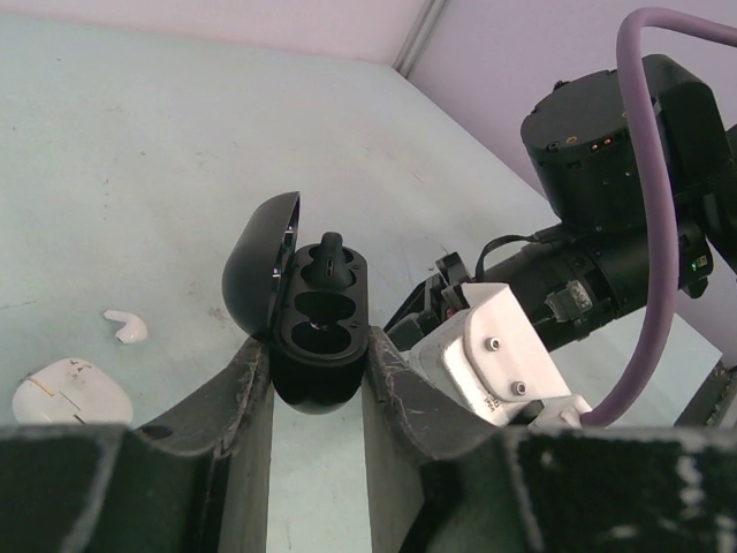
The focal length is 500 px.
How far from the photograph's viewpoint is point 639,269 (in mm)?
250

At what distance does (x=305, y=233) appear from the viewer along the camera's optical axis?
45.9 centimetres

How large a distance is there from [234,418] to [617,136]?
19.5cm

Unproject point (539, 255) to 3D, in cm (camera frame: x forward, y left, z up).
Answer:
(26.6, -8.9, 1.1)

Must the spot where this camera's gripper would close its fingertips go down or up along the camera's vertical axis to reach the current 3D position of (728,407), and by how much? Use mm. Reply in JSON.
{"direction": "down", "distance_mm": 129}

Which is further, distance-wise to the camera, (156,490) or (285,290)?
(285,290)

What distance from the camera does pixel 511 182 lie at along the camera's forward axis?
2.556ft

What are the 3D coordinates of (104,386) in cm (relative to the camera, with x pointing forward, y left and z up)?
(25.1, 14.0, -5.8)

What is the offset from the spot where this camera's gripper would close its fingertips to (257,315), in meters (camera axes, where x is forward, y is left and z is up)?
(-0.035, 0.012, 0.009)

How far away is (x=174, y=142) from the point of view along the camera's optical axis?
1.528 feet

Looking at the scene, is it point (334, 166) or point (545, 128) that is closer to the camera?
point (545, 128)

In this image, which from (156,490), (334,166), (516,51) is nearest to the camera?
(156,490)

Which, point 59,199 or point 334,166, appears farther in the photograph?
point 334,166

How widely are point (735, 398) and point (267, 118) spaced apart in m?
0.637

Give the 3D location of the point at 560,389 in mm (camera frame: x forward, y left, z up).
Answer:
(201, -75, -45)

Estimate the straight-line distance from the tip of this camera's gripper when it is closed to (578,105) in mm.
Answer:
163

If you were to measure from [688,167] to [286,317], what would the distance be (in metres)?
0.193

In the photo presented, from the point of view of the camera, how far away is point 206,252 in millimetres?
384

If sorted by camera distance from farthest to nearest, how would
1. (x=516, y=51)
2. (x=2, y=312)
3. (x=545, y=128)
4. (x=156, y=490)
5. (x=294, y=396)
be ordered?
(x=516, y=51)
(x=2, y=312)
(x=545, y=128)
(x=294, y=396)
(x=156, y=490)

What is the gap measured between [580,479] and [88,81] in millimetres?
571

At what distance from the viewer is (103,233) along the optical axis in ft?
1.147

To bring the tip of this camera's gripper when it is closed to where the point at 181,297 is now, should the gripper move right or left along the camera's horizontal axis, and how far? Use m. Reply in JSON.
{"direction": "left", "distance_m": 0.119}

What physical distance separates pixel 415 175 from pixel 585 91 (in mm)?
420

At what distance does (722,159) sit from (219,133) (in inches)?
17.22

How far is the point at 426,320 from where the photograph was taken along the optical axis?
0.869 feet

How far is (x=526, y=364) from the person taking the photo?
0.198 metres

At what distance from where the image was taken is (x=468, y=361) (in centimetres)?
19.3
